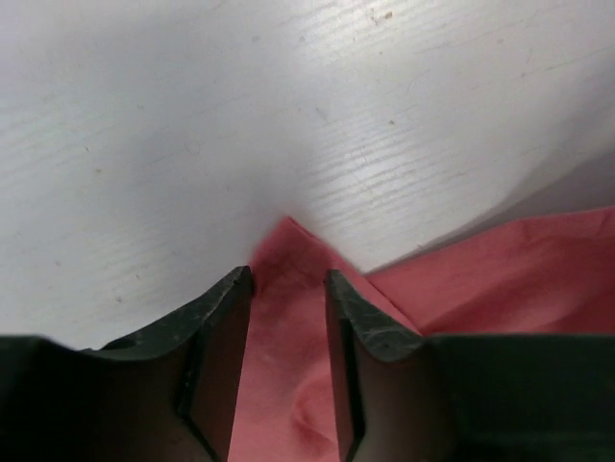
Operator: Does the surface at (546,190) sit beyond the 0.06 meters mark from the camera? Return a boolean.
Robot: True
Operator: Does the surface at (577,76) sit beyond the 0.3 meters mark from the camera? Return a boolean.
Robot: False
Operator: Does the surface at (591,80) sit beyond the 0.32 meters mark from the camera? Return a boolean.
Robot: False
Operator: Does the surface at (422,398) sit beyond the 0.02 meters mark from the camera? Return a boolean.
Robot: True
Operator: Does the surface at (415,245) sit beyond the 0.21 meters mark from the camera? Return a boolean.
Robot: False
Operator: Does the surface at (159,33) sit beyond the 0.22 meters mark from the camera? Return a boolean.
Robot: False
